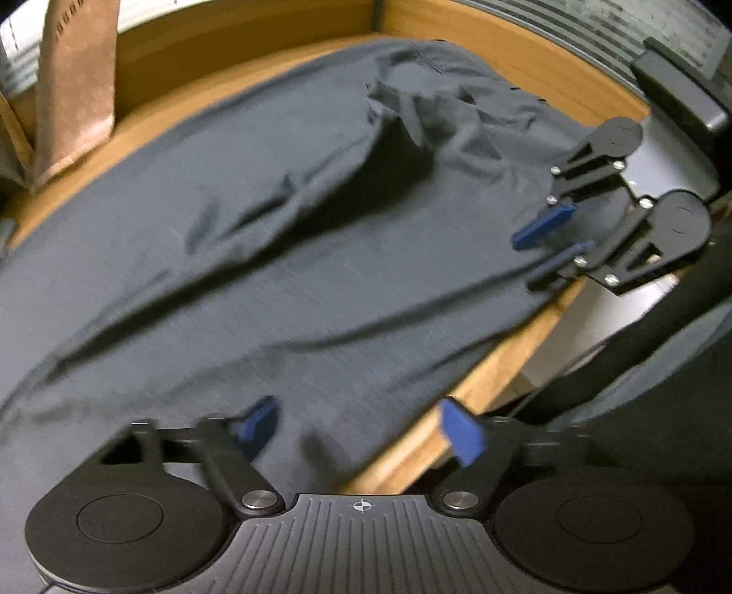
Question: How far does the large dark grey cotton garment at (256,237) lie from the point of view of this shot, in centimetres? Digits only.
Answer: 21.5

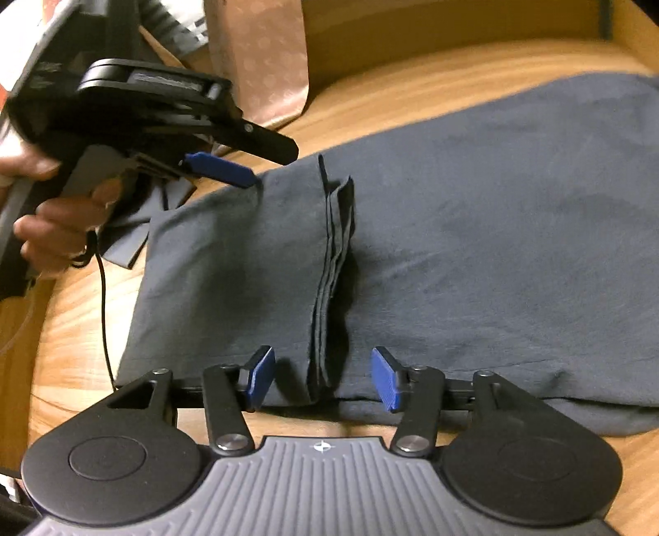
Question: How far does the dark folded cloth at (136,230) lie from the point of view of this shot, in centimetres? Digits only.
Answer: 33.9

